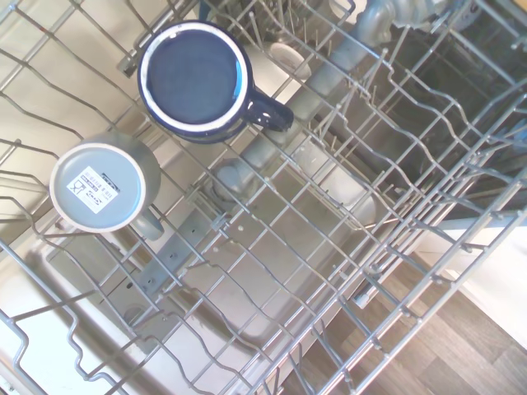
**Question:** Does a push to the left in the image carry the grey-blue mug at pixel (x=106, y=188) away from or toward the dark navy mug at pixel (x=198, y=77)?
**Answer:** away from

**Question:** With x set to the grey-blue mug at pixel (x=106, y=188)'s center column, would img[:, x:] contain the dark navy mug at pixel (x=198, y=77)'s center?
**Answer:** yes

